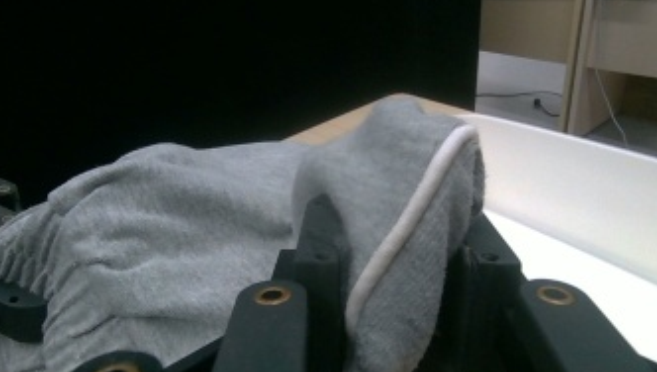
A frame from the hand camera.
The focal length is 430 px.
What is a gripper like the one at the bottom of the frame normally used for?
Grasping and holding objects

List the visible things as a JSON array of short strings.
["grey fabric item", "white piping", "black gripper fingers", "brass-coloured fasteners", "white tray-like surface", "black backdrop", "light wood furniture", "cables"]

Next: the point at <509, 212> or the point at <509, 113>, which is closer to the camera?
the point at <509, 212>

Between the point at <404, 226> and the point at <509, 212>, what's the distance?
367 millimeters

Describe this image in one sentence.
A dark robot gripper is pinching a bunched-up grey garment with white piping, with a white surface to the right and a black backdrop behind.

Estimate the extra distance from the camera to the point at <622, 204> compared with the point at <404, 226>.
246 millimeters

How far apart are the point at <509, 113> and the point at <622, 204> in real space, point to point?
1911 millimeters

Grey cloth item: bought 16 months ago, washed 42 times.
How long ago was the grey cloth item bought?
16 months ago

